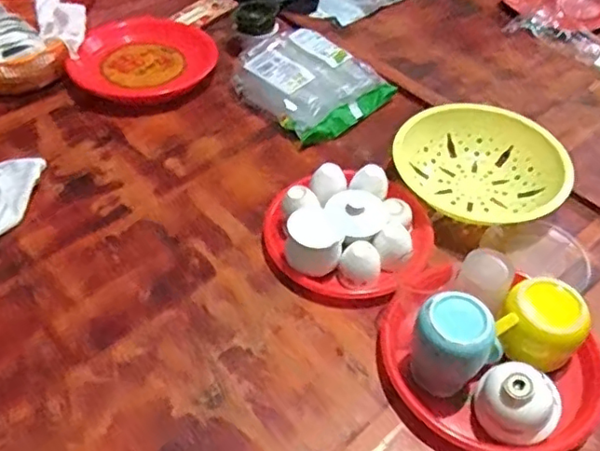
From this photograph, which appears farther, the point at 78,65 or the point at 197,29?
the point at 197,29

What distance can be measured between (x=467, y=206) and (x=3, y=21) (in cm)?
87.3

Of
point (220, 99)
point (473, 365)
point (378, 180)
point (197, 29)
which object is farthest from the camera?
point (197, 29)

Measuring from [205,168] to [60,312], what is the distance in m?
0.315

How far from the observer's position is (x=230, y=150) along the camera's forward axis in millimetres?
988

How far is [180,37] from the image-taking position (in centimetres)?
121.1

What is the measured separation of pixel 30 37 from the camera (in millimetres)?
1070

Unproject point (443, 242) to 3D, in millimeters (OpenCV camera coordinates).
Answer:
(209, 25, 878)

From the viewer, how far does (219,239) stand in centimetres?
86.0

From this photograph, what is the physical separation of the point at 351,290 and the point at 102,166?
44.6 centimetres

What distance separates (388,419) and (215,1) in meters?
0.950

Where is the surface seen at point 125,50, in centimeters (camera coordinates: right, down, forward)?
(-32.3, -32.3, 111.8)

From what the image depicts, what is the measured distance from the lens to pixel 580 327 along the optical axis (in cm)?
65.8

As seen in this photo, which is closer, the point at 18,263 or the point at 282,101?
the point at 18,263

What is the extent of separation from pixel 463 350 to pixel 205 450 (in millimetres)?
294

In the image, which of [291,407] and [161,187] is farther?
[161,187]

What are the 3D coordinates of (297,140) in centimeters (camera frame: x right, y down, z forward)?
(-0.4, -13.8, 98.0)

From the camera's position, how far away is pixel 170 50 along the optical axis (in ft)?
3.651

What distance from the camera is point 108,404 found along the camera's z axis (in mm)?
684

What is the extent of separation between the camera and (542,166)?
924mm

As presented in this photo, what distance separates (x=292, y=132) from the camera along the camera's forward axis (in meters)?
0.991

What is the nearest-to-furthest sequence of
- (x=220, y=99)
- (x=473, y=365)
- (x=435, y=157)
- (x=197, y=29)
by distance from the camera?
1. (x=473, y=365)
2. (x=435, y=157)
3. (x=220, y=99)
4. (x=197, y=29)

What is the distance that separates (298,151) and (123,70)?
382 millimetres
